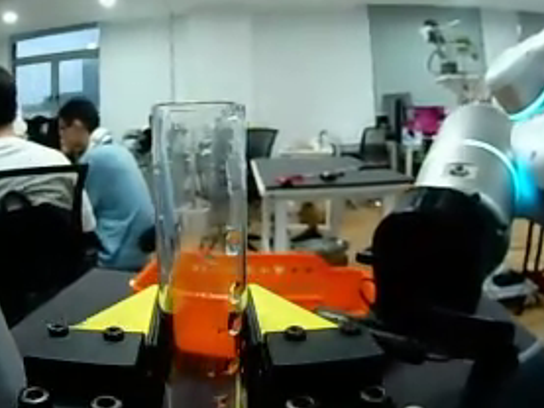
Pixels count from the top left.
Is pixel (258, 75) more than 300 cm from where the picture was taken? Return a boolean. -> True
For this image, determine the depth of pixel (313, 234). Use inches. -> Estimated at 111.6 in.
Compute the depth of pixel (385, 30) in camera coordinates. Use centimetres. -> The camera is 505.1 cm from pixel (385, 30).
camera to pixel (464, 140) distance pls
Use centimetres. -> About 34.6 cm.
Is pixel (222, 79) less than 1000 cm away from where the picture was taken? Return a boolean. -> True
